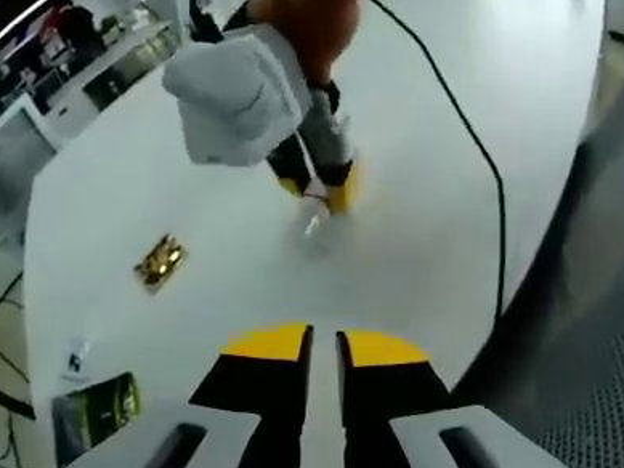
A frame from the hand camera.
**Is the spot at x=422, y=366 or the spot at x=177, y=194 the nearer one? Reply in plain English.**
When the spot at x=422, y=366 and the spot at x=177, y=194 are compared by distance to the camera, the closer is the spot at x=422, y=366.

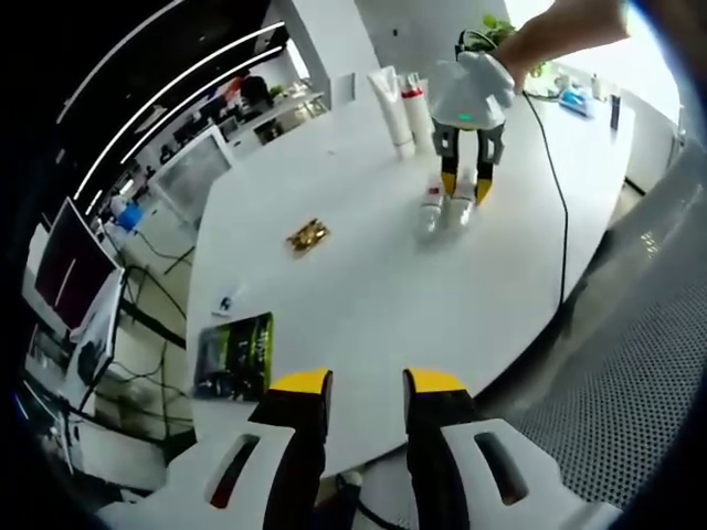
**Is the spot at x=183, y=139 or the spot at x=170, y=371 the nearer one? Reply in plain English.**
When the spot at x=183, y=139 and the spot at x=170, y=371 are compared by distance to the camera, the closer is the spot at x=170, y=371.

